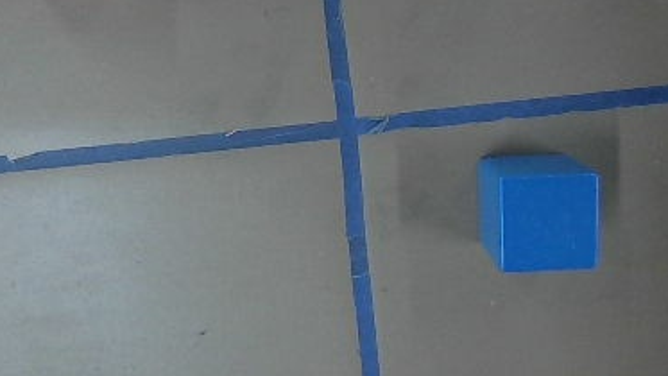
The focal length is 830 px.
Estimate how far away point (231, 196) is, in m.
0.46
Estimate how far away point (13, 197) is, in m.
0.47
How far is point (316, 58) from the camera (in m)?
0.45
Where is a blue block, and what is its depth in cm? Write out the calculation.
Location: (536, 199)
Opposite edges: (539, 156), (539, 271)
Size in pixels = 271 − 156 = 115 px
Real size ≈ 5.9 cm
Distance from the camera = focal length × real size ÷ size in pixels = 830 × 5.9 ÷ 115 = 42.6 cm
